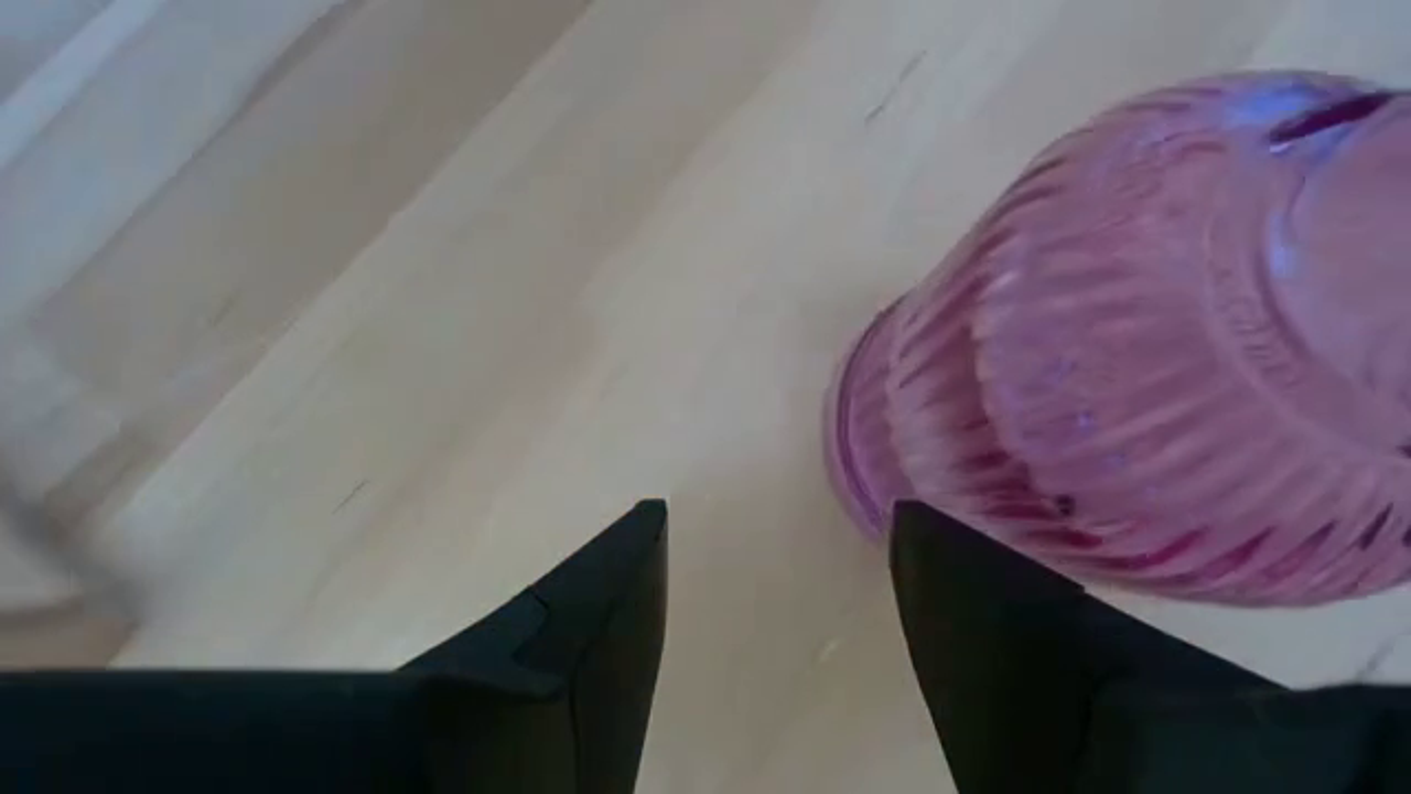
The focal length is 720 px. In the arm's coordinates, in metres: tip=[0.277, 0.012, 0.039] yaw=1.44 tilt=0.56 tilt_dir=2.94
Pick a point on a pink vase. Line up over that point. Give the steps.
Pink vase: pixel (1125, 351)
Going straight down, the gripper lands at: (746, 537)
Offset right in the picture: about 0.033 m
Offset up in the picture: about 0.017 m
Picture right, in the arm's axes = (cos(yaw), sin(yaw)) = (cos(1.44), sin(1.44)) = (0.130, 0.991)
Picture up, in the arm's axes = (-sin(yaw), cos(yaw)) = (-0.991, 0.130)
Move = offset right * picture right + offset up * picture up = 0.033 * (0.130, 0.991) + 0.017 * (-0.991, 0.130) = (-0.013, 0.035) m
New position = tip + move = (0.277, 0.012) + (-0.013, 0.035) = (0.264, 0.047) m
Distance to move = sqrt((-0.013)^2 + 0.035^2) = 0.037 m
Lined up to begin with (within 0.02 m)? 0.037 >= 0.02, so no
